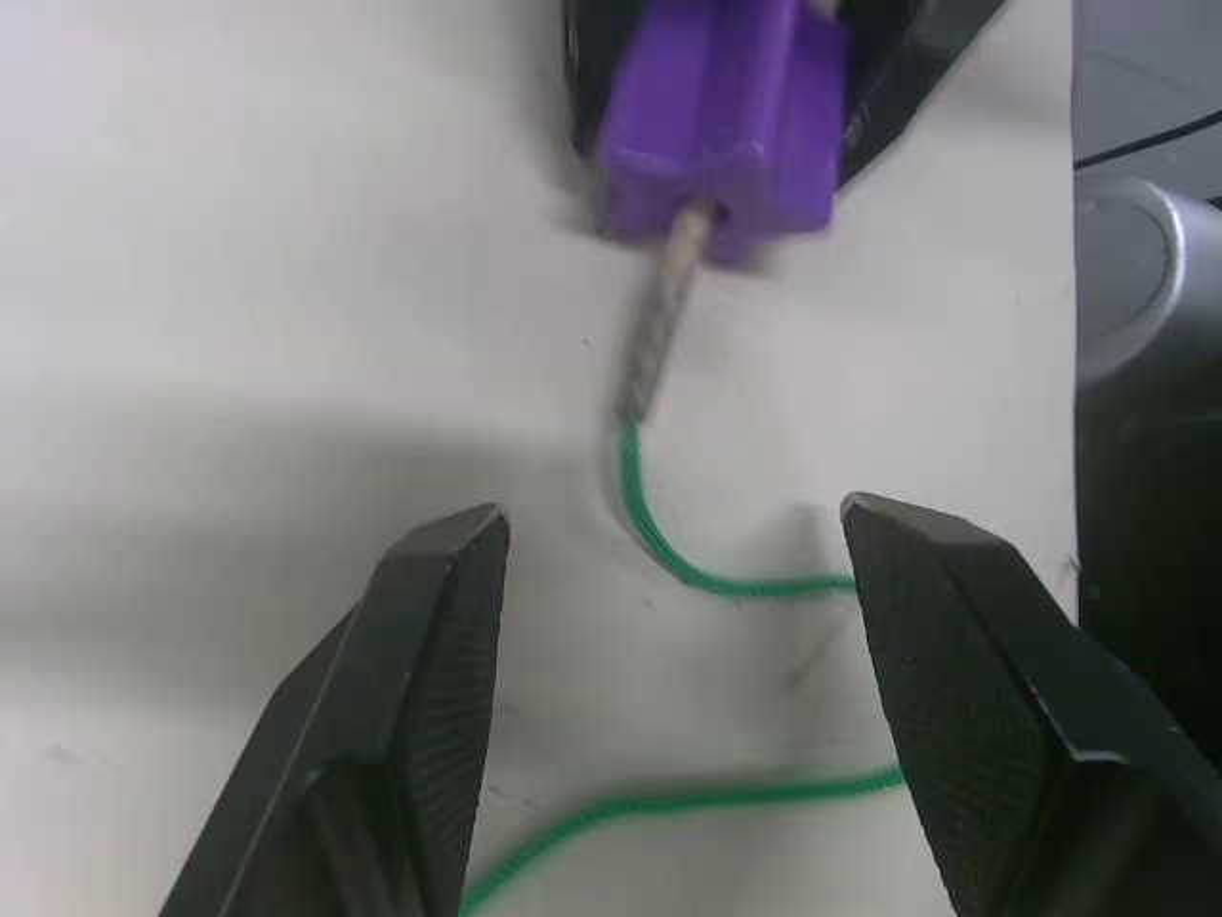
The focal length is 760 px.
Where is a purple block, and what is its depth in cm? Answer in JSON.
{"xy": [728, 100], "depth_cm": 9.7}
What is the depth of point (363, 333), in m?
0.11
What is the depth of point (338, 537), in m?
0.10
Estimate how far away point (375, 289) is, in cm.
11.1
